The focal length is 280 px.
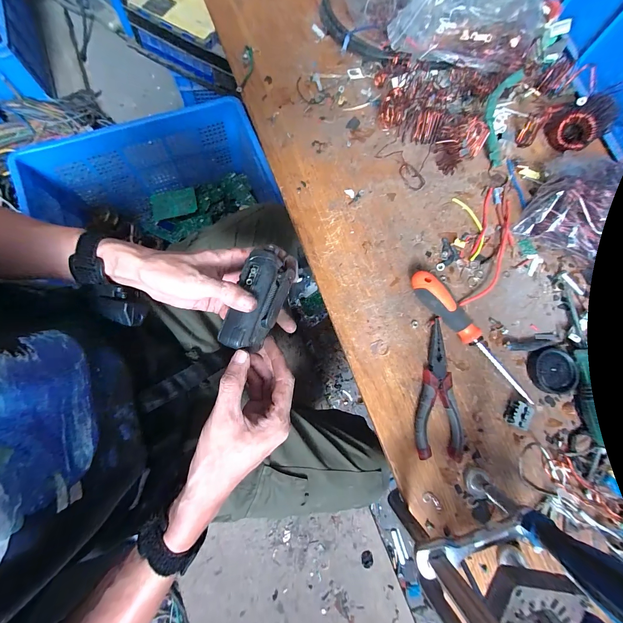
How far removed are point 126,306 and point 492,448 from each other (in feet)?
1.469

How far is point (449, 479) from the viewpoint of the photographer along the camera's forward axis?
317mm

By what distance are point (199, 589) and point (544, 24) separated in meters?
1.486

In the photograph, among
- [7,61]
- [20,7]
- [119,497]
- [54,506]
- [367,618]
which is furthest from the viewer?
[20,7]

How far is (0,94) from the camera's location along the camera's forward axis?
1075 mm

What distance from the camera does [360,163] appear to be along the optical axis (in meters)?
0.403

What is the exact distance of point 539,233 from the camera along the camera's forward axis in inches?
14.64

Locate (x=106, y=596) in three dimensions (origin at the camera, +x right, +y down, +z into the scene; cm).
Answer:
(-18.0, 24.9, 24.7)

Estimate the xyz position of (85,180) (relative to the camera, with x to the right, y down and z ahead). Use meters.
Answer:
(-0.694, -0.403, 0.867)

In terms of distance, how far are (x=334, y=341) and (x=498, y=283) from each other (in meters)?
0.734

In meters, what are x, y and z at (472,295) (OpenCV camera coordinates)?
(0.208, -0.021, 0.364)

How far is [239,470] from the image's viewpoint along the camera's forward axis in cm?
25.3

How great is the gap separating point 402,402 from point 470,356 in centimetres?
10.3

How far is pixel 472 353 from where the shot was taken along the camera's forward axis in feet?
1.138

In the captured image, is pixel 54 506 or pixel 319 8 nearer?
pixel 54 506

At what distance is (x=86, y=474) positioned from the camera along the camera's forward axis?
28.3 cm

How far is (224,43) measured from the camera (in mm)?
439

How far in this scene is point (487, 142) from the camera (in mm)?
397

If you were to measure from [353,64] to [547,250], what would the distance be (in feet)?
1.296

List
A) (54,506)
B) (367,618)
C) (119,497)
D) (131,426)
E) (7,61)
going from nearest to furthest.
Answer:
1. (54,506)
2. (119,497)
3. (131,426)
4. (367,618)
5. (7,61)

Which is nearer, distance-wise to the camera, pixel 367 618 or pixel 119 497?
pixel 119 497

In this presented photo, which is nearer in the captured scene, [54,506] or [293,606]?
[54,506]

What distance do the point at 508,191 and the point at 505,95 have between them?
0.543 feet
